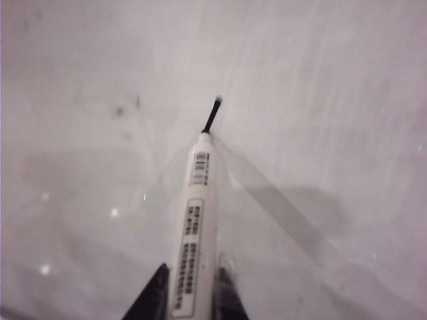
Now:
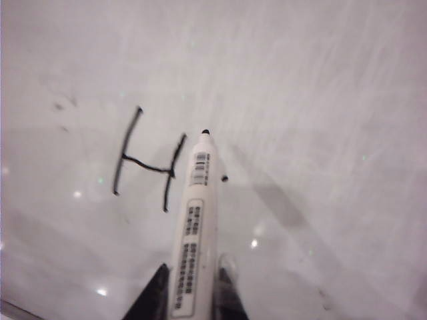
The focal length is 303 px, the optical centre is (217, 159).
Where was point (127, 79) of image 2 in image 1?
[201, 64]
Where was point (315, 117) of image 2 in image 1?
out of view
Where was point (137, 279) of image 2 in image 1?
hidden
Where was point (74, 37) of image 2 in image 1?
[134, 23]
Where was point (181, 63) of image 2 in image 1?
[272, 32]
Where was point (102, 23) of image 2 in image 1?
out of view
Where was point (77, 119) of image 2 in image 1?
[142, 122]
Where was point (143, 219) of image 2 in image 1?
[227, 233]
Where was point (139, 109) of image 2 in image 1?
[217, 100]
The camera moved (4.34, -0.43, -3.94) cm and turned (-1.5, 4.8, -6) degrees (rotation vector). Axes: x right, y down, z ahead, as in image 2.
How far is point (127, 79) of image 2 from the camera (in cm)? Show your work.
Match in image 1: (201, 64)
Lens distortion: small
With the camera's turn undone = (201, 64) rotated by (1.5, -4.8, 6) degrees = (186, 52)
Shift in x = 186 - 127 = 59 px
Pixels from centre = 186 - 217 = -31 px
Depth = (focal length × move right - pixels from centre × move ahead) / shift = (303 × 4.34 - (-31) × (-3.94)) / 59 = (1315.02 - 122.14) / 59 = 1192.88 / 59 = 20.2 cm
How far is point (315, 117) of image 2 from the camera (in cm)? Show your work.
Match in image 1: out of view, so can't triangulate
Depth by eye ≈ 18.1 cm
